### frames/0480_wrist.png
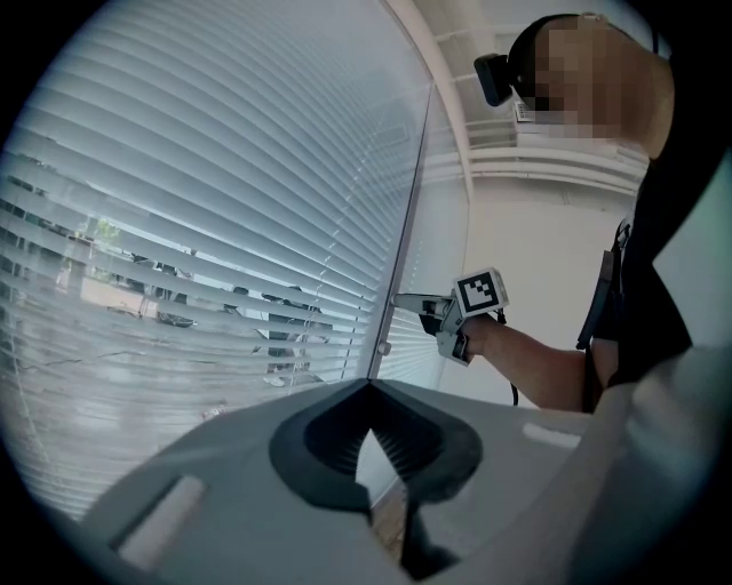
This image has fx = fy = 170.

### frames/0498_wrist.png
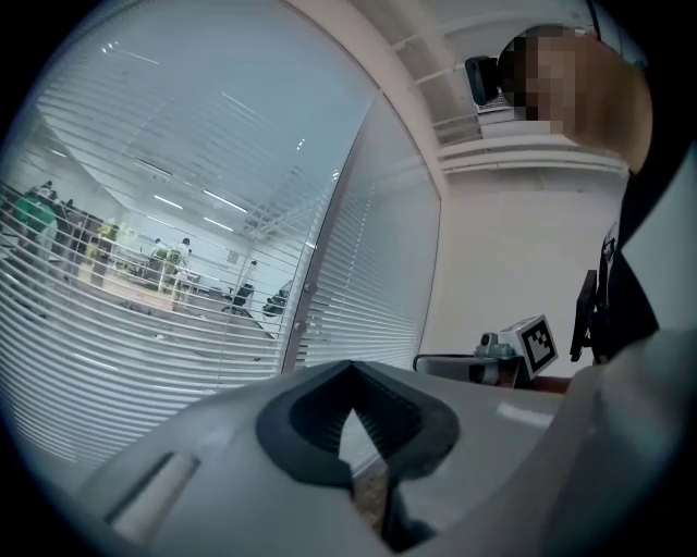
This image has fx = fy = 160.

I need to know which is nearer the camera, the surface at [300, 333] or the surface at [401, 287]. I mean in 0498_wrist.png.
surface at [300, 333]
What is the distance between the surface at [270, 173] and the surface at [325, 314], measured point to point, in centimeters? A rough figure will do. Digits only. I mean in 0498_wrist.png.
42
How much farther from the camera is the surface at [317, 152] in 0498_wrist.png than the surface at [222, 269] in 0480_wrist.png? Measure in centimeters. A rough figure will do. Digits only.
28
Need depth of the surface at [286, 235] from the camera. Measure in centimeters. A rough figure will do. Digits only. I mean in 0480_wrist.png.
20
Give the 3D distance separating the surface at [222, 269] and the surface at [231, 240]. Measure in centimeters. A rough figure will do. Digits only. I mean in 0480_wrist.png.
3
